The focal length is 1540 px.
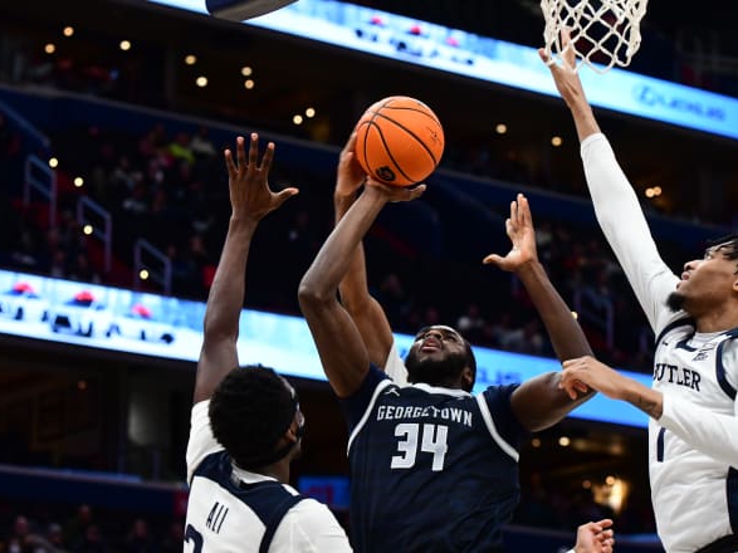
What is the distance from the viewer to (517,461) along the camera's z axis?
504 cm

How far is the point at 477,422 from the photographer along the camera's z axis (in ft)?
16.3

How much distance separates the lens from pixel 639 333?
999 inches

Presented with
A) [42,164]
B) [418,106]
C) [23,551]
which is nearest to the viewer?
[418,106]

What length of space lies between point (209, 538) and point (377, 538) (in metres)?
0.89

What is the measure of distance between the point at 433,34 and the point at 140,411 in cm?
786

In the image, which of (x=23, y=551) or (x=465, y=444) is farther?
(x=23, y=551)

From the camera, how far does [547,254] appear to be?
2611 cm

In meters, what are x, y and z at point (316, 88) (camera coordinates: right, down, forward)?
(-1.00, -3.55, 29.17)

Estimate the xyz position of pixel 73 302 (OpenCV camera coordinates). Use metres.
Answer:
(-3.68, 0.32, 19.20)

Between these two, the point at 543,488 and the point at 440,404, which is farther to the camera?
the point at 543,488

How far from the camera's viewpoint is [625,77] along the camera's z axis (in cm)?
2730

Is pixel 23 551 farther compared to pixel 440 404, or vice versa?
pixel 23 551

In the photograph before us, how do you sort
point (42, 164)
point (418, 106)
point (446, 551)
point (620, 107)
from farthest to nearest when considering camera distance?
point (620, 107) > point (42, 164) > point (418, 106) > point (446, 551)

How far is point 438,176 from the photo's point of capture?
26.2 metres

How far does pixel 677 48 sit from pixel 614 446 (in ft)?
25.7

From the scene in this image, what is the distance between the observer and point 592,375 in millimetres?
4214

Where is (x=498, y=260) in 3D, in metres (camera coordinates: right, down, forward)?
(0.43, -0.05, 5.08)

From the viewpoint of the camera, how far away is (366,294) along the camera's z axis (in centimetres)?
563

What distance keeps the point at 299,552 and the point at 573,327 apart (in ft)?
4.92

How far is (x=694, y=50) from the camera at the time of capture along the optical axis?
3136cm

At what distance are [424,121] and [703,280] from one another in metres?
1.19

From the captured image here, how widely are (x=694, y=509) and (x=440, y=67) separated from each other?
21.3 m
